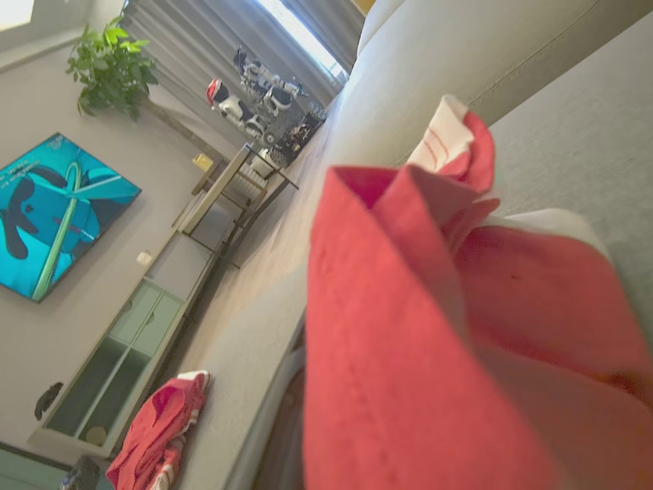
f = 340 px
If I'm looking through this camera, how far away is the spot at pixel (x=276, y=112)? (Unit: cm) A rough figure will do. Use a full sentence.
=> The camera sees the spot at pixel (x=276, y=112) at a depth of 334 centimeters.
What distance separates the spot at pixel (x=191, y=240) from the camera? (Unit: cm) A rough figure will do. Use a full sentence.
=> Along the camera's viewing axis, the spot at pixel (x=191, y=240) is 262 centimeters out.
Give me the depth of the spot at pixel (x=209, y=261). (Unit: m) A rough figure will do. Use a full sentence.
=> In this image, the depth of the spot at pixel (x=209, y=261) is roughly 2.64 meters.
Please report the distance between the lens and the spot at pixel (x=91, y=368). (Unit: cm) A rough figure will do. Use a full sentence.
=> In camera coordinates, the spot at pixel (x=91, y=368) has a depth of 180 centimeters.
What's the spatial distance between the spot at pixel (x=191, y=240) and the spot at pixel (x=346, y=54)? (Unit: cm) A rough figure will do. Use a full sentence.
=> In the real scene, the spot at pixel (x=191, y=240) and the spot at pixel (x=346, y=54) are separated by 231 centimeters, point to point.
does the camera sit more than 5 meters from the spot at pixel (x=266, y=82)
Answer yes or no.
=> No.
